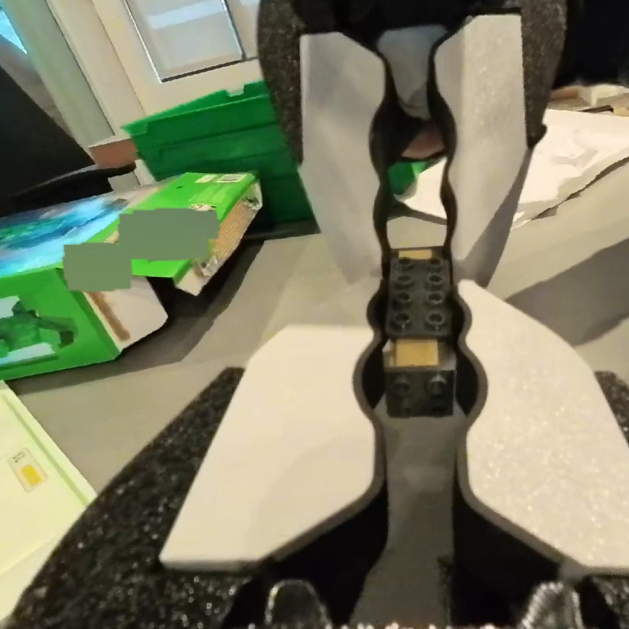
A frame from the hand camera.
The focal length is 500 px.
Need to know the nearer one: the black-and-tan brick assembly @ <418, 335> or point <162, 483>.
point <162, 483>

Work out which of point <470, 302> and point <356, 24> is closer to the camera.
point <470, 302>

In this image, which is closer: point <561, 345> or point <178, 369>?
point <561, 345>

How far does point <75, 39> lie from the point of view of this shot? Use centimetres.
387.1

